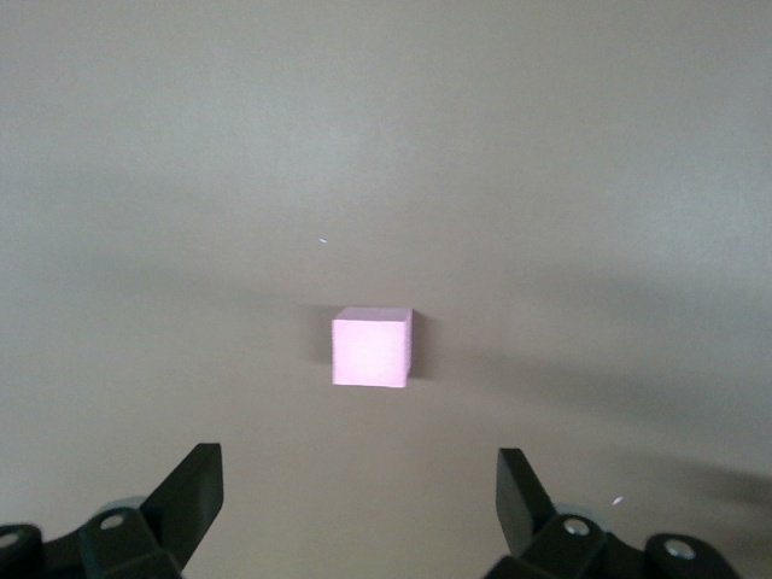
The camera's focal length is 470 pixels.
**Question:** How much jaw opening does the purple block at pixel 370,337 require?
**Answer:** about 6.8 cm

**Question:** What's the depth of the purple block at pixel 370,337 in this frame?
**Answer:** about 40.5 cm

